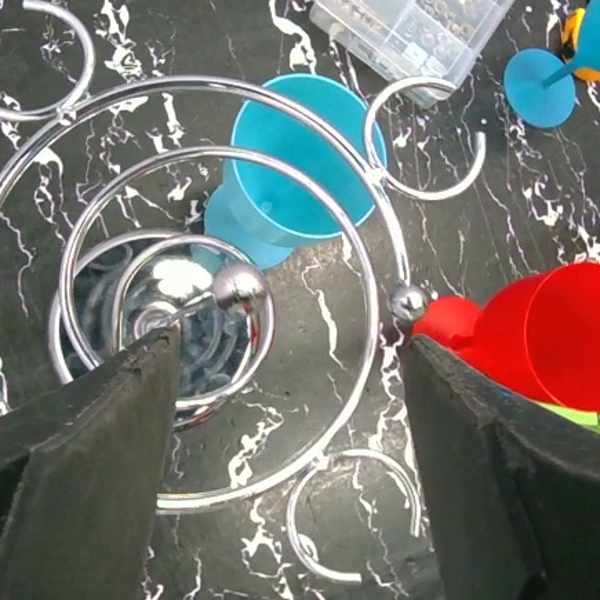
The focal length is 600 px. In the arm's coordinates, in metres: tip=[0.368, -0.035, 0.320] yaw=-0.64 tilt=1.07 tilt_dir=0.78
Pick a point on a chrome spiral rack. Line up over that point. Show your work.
Chrome spiral rack: at (152, 309)
Where the gripper would land: (190, 366)
Offset right in the image ≈ -0.028 m
Offset up in the image ≈ 0.040 m
Image right, in the arm's axes = (cos(yaw), sin(yaw)) = (cos(-0.64), sin(-0.64)) = (0.802, -0.597)
Image up, in the arm's axes = (-sin(yaw), cos(yaw)) = (0.597, 0.802)
Move = offset right × image right + offset up × image up = -0.028 × (0.802, -0.597) + 0.040 × (0.597, 0.802) = (0.001, 0.049) m
Target = tip + move = (0.368, -0.035) + (0.001, 0.049) = (0.369, 0.014) m
Length of the move = √(0.001² + 0.049²) = 0.049 m
Already lined up (within 0.02 m)? 0.049 ≥ 0.02, so no
